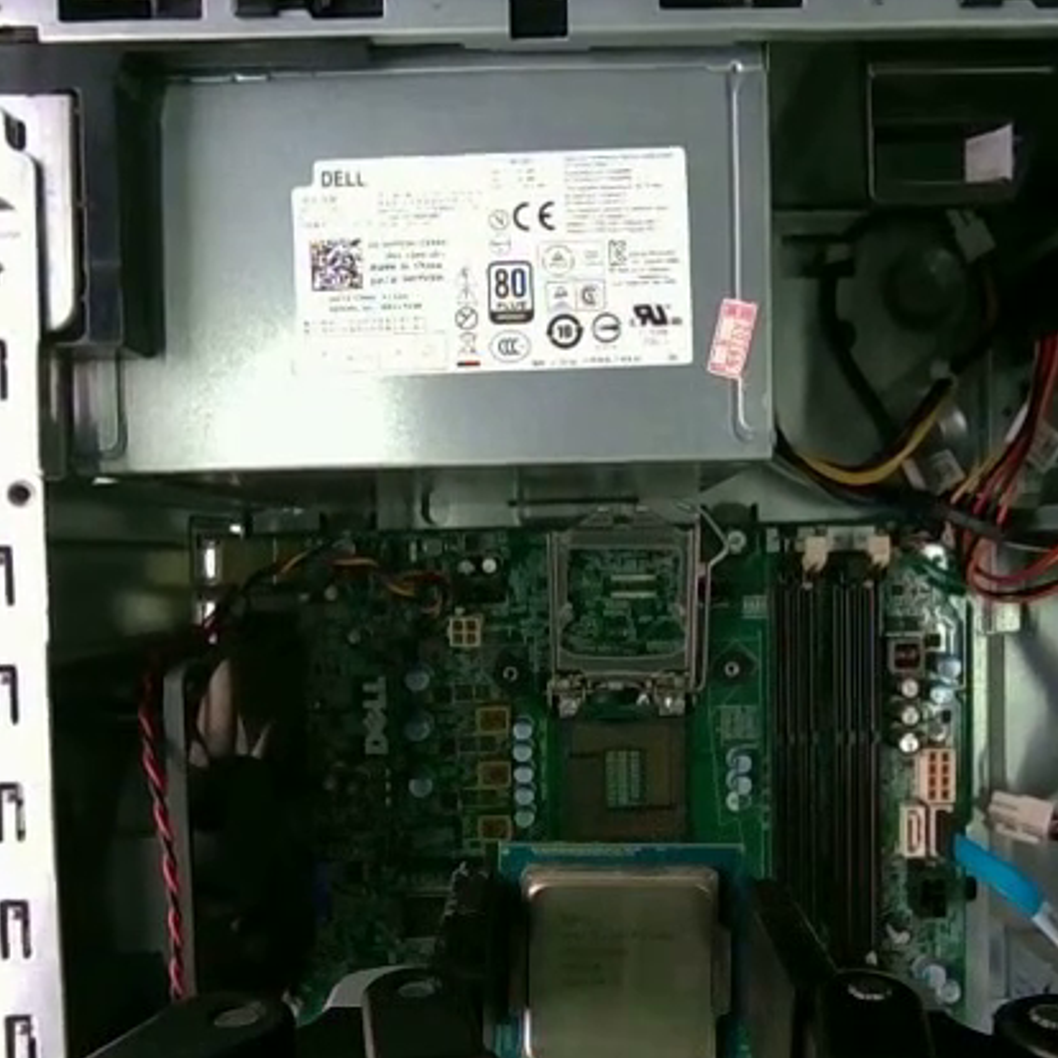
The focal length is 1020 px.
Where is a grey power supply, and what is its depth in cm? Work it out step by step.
Location: (435, 295)
Endpoints: (163, 268), (767, 258)
Size in pixels = √((767 − 163)² + (268 − 258)²) = 604 px
Real size ≈ 11.9 cm
Distance = focal length × real size / size in pixels = 1020 × 11.9 / 604 = 20.1 cm
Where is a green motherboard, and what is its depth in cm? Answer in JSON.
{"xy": [410, 729], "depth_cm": 33.9}
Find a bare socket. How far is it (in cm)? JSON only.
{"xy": [627, 785], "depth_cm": 34.5}
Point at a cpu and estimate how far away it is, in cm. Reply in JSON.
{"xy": [617, 962], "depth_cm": 15.5}
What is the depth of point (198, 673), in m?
0.212
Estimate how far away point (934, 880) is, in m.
0.342
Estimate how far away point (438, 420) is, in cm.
20.1
